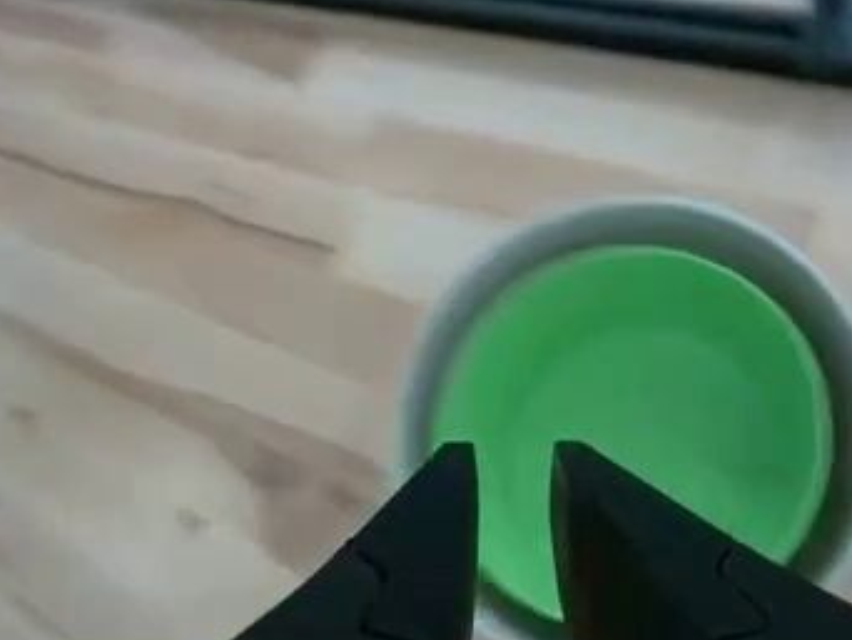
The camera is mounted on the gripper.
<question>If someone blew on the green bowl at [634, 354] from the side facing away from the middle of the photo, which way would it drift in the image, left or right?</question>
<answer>Left</answer>
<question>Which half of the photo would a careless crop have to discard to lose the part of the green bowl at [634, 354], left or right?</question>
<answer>Right</answer>
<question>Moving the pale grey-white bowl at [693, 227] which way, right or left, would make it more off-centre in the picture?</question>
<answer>Right</answer>
